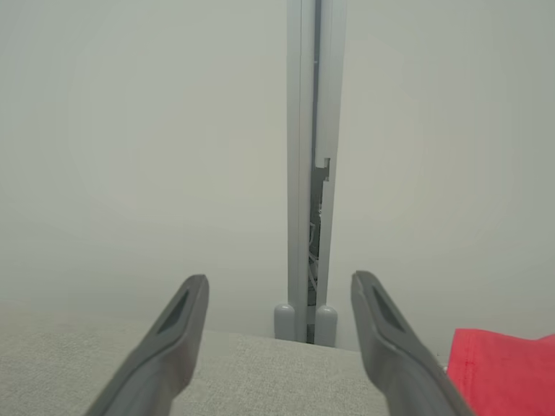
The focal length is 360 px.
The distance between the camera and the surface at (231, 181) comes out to 59.1 cm.
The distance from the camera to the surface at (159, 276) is 66.9 cm.
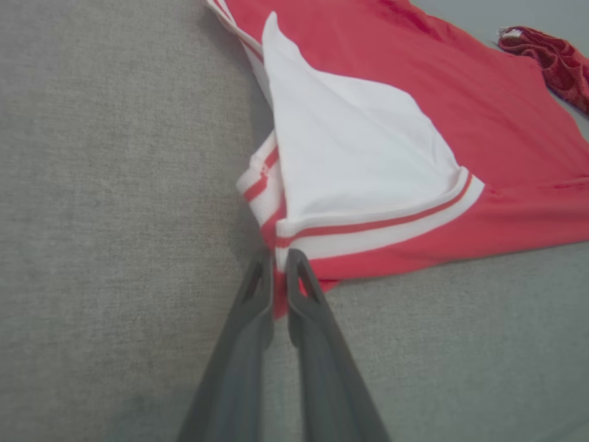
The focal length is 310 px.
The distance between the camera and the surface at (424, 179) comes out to 17.8 cm.
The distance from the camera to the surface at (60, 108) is 12.5 cm.
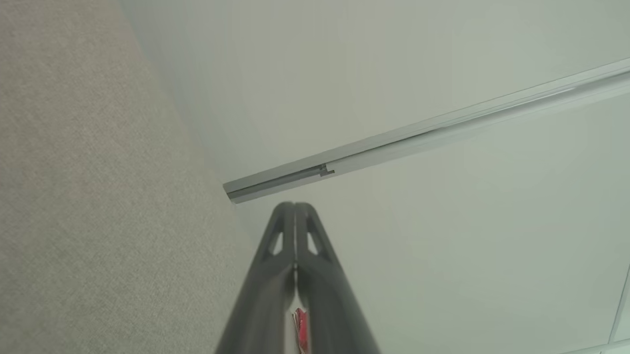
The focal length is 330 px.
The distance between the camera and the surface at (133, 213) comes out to 24.0 cm.
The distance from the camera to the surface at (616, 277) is 101.8 cm.
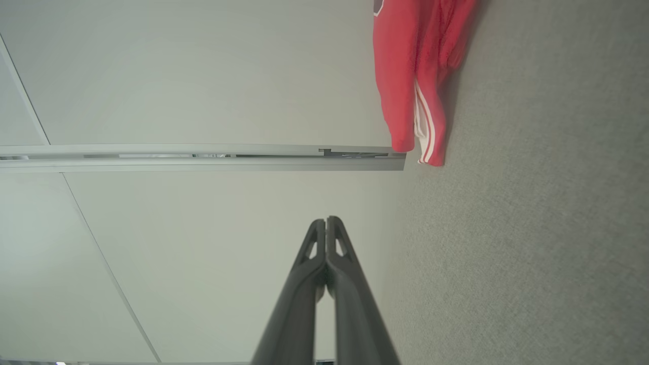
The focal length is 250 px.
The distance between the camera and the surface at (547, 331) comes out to 14.1 cm.
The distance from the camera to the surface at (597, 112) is 11.8 cm.
